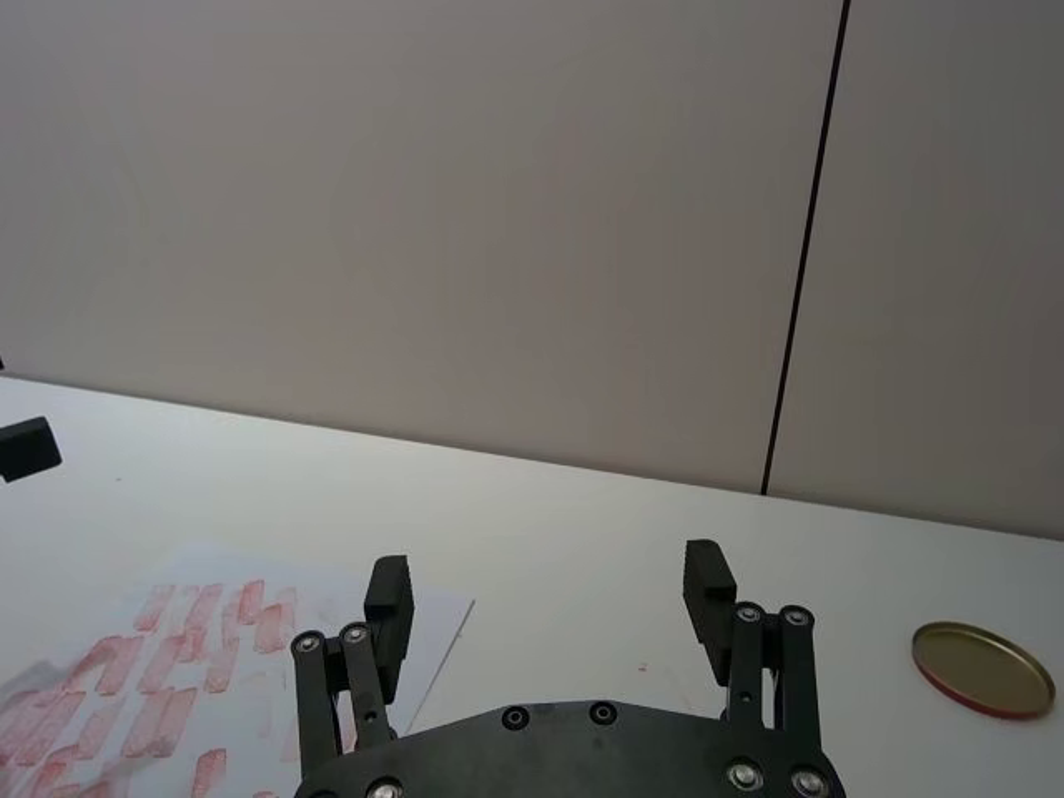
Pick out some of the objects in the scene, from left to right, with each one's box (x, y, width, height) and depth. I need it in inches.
white paper sheet: [0, 545, 472, 253], 13.5 in
gold jar lid: [913, 622, 143, 98], 13.9 in

